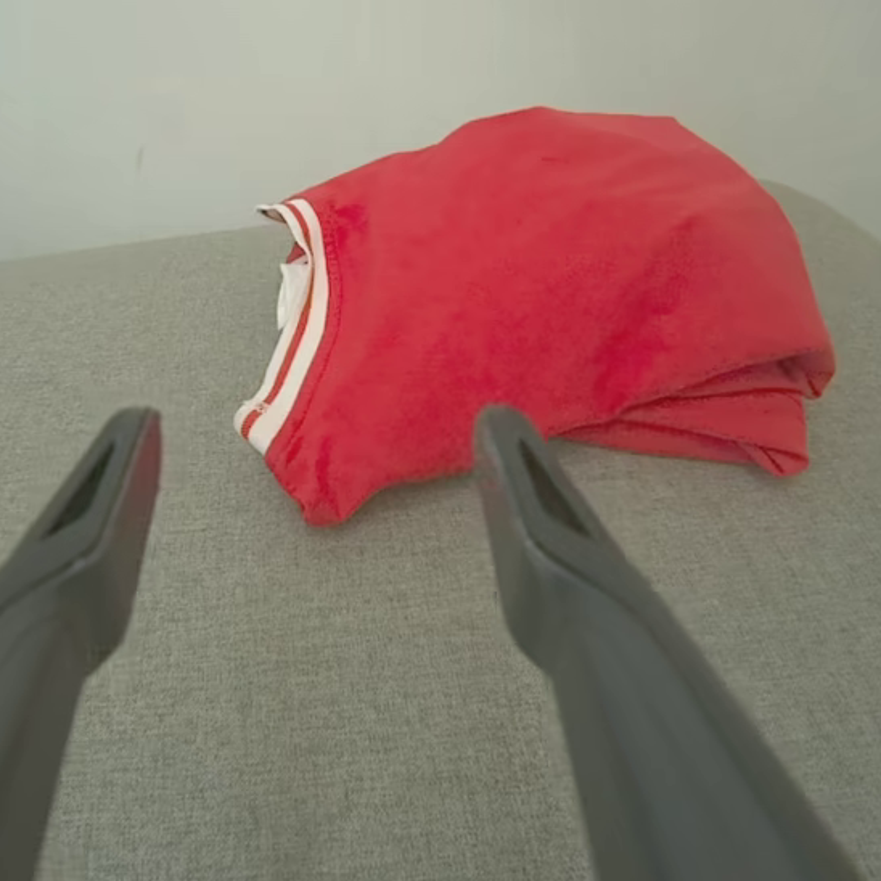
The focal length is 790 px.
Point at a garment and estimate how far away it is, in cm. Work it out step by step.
Position in the image: (553, 272)
Edges: (282, 332), (806, 276)
Apparent span = sqrt((806 - 282)^2 + (332 - 276)^2) = 527 px
Actual span: about 18.6 cm
Distance = focal length * actual span / apparent span = 790 * 18.6 / 527 = 27.9 cm
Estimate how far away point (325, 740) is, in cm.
21.4
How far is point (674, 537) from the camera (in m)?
0.26
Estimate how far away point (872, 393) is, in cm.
31.1
